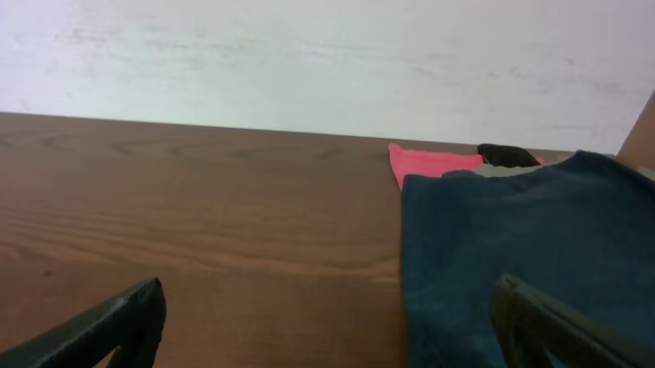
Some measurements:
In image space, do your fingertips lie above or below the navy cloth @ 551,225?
In the photo, the fingertips are below the navy cloth @ 551,225.

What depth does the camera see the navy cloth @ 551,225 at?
The distance from the camera to the navy cloth @ 551,225 is 31.5 cm.

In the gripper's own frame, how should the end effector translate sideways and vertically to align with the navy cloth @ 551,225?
In gripper coordinates, pointing the fingers straight at the navy cloth @ 551,225 calls for a shift of 21.6 cm to the right and 9.7 cm down.

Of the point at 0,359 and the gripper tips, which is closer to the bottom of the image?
The point at 0,359 is closer to the bottom edge than the gripper tips.

